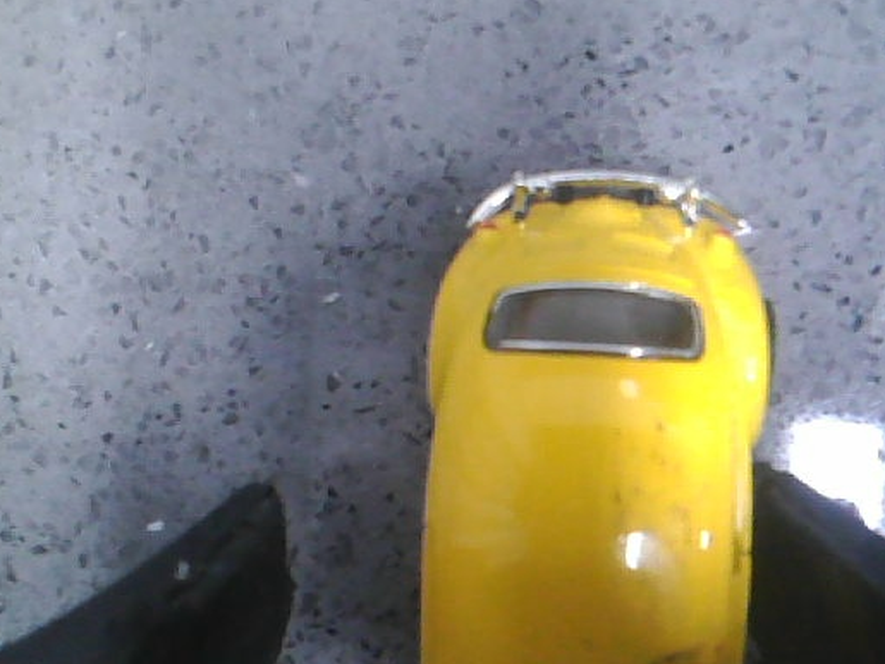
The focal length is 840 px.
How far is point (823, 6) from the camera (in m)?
0.126
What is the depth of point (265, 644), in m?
0.101
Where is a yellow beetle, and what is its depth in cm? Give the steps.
Position in the image: (600, 336)
Edges: (428, 475), (749, 491)
Size in pixels = √((749 - 428)² + (491 - 475)²) = 321 px
Physical size ≈ 3.4 cm
Depth = focal length · physical size / size in pixels = 840 · 3.4 / 321 = 8.9 cm
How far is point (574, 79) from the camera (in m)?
0.130
